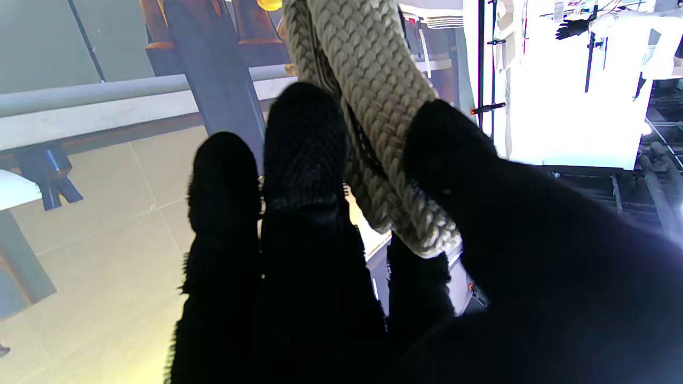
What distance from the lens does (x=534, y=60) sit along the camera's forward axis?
294.5 cm

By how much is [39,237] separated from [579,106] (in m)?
4.266

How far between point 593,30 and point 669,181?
370.6 centimetres

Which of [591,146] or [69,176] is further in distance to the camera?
[591,146]

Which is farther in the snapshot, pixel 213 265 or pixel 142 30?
pixel 142 30

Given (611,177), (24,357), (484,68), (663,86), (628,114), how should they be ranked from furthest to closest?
(663,86) > (611,177) > (628,114) > (484,68) > (24,357)

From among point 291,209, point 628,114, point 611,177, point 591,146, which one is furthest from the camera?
point 611,177

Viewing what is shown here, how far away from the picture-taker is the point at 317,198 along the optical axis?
0.246ft

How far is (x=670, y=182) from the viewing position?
4015mm

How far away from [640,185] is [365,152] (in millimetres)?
5863

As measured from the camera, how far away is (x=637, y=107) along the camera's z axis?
305.5 cm

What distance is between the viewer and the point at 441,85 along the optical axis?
0.896 metres

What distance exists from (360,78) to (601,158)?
16.260ft

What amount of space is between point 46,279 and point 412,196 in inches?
13.82

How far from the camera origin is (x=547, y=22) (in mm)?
2652

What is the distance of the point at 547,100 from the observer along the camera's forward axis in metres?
3.241

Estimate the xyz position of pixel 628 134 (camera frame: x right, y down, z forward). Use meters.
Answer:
(3.369, -0.679, 3.358)

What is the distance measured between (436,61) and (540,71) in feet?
9.622

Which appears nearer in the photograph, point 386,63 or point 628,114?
point 386,63

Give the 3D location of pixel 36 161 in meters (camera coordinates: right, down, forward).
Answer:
(-0.275, -0.027, 0.258)

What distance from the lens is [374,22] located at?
98 millimetres

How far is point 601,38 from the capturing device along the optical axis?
2618 mm

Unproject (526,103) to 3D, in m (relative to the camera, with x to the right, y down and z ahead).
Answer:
(2.127, -1.018, 3.319)
